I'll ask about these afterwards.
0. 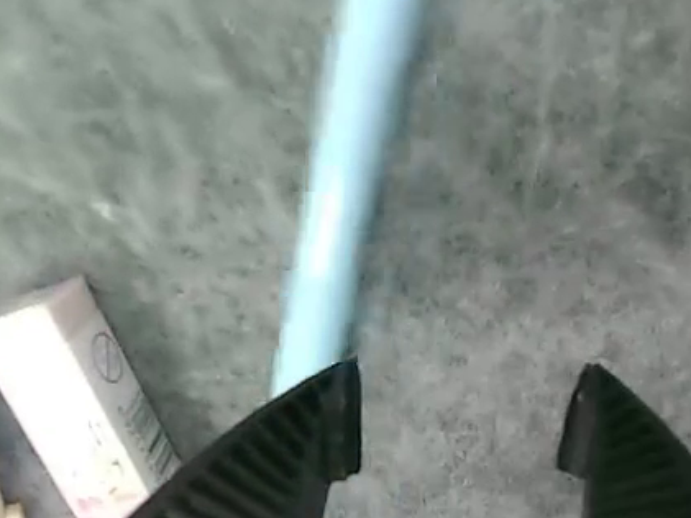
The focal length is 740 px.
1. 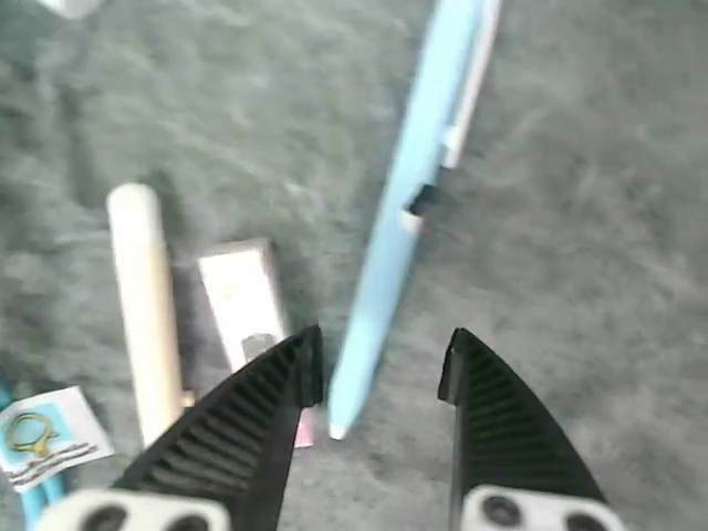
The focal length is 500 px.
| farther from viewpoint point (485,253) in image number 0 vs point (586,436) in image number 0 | point (485,253) in image number 0 |
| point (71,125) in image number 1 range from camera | 128 mm |
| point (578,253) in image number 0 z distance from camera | 134 mm |
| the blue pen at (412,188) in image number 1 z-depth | 131 mm |
